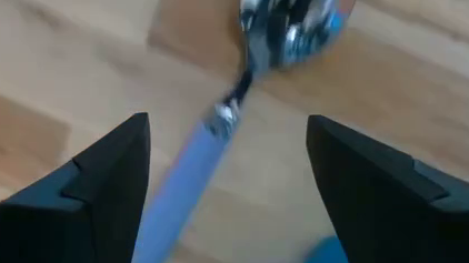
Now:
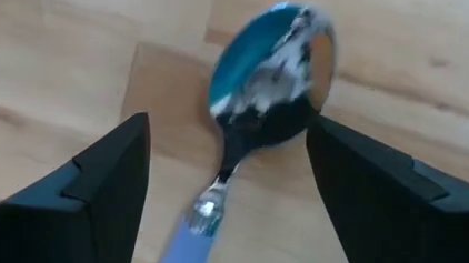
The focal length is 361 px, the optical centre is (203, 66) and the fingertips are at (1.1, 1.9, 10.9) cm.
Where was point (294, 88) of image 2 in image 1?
[318, 6]
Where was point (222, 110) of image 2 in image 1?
[251, 24]
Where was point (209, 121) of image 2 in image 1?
[238, 34]
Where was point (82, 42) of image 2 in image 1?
out of view
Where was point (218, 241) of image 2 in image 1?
[230, 149]
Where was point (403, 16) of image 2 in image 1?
out of view
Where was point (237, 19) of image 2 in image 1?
out of view
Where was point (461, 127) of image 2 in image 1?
out of view
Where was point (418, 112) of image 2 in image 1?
[431, 39]
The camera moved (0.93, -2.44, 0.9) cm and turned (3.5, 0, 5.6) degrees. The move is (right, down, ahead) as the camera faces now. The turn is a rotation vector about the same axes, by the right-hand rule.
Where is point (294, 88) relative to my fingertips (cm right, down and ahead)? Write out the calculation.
Same point in image 1: (318, 6)
Lens distortion: small
With the camera's turn undone = (318, 6) rotated by (-3.5, 0, -5.6) degrees = (312, 18)
Parallax in y = 18 - 88 = -70 px
Pixels from centre = 18 - 66 = -48 px
Depth = (focal length * move down - pixels from centre * move ahead) / parallax = (361 * (-2.44) - (-48) * 0.9) / (-70) = (-880.84 - (-43.2)) / (-70) = -837.64 / (-70) = 12.0 cm
Right of the camera = (x - centre x) * depth / focal length = (294 - 203) * 12.0 / 361 = 3.0 cm
Down from the camera = (y - centre y) * depth / focal length = (88 - 66) * 12.0 / 361 = 0.7 cm
From the fingertips = (right, down, depth) - fingertips = (3.0, 0.7, 12.0) - (1.1, 1.9, 10.9) = (1.9, -1.2, 1.1) cm
Is that point where the fingertips would close? maybe
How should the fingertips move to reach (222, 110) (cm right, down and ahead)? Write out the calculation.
Same point in image 1: (251, 24)
Lens distortion: small
With the camera's turn undone = (251, 24) rotated by (-3.5, 0, -5.6) degrees = (248, 42)
Parallax in y = 42 - 110 = -68 px
Pixels from centre = 42 - 66 = -24 px
Depth = (focal length * move down - pixels from centre * move ahead) / parallax = (361 * (-2.44) - (-24) * 0.9) / (-68) = (-880.84 - (-21.6)) / (-68) = -859.24 / (-68) = 12.6 cm
Right of the camera = (x - centre x) * depth / focal length = (222 - 203) * 12.6 / 361 = 0.7 cm
Down from the camera = (y - centre y) * depth / focal length = (110 - 66) * 12.6 / 361 = 1.5 cm
From the fingertips = (right, down, depth) - fingertips = (0.7, 1.5, 12.6) - (1.1, 1.9, 10.9) = (-0.4, -0.4, 1.7) cm
Is that point where the fingertips would close? no
